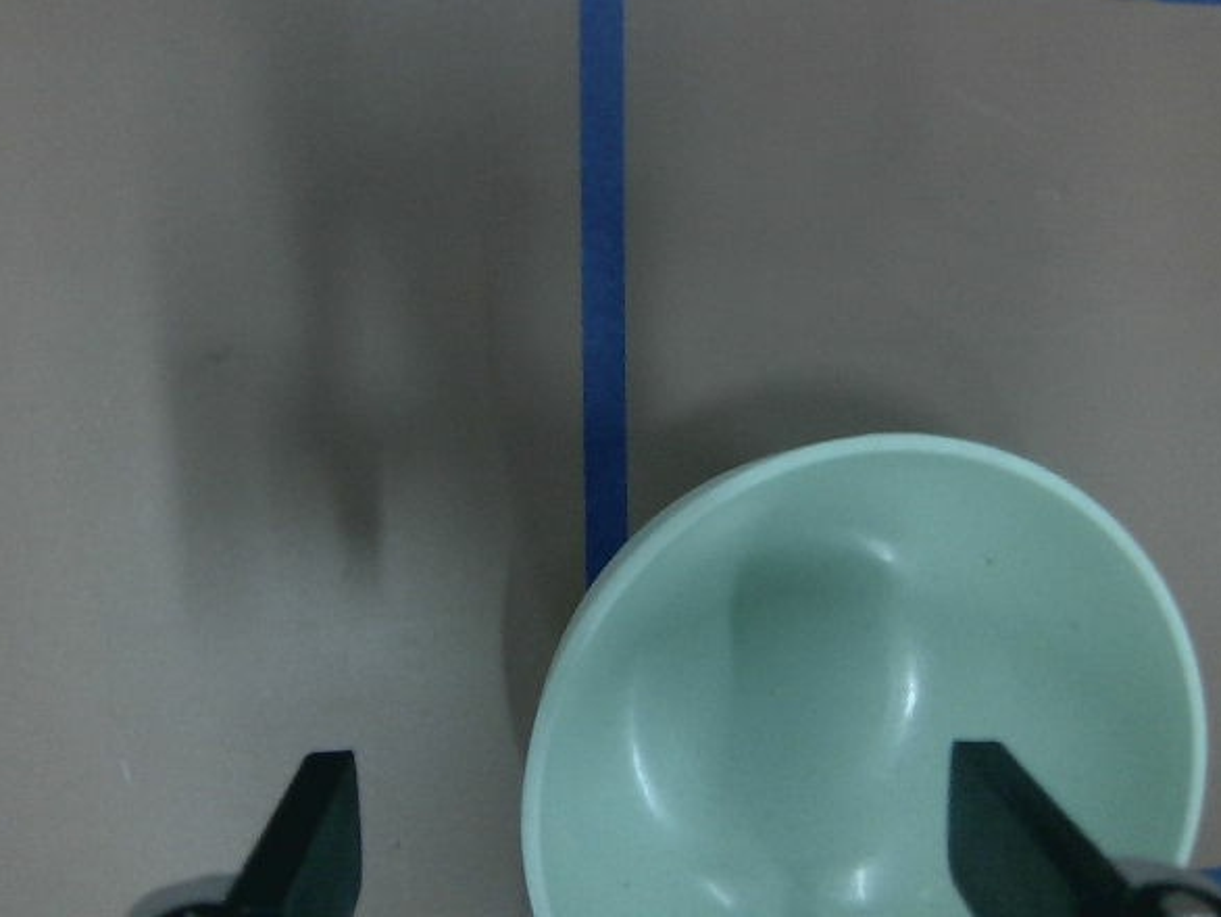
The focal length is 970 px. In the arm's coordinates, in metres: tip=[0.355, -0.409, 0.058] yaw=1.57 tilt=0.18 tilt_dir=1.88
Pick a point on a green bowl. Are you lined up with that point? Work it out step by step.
Green bowl: at (861, 603)
Where the gripper would land: (600, 686)
Error right in the picture ≈ 0.062 m
Error up in the picture ≈ 0.012 m
Picture right, in the arm's axes = (cos(yaw), sin(yaw)) = (cos(1.57), sin(1.57)) = (0.001, 1.000)
Picture up, in the arm's axes = (-sin(yaw), cos(yaw)) = (-1.000, 0.001)
Move = error right · picture right + error up · picture up = 0.062 · (0.001, 1.000) + 0.012 · (-1.000, 0.001) = (-0.012, 0.062) m
Goal = tip + move = (0.355, -0.409) + (-0.012, 0.062) = (0.343, -0.347) m
Distance to move = √((-0.012)² + 0.062²) = 0.063 m
Lined up (within 0.02 m)? 0.063 ≥ 0.02, so no
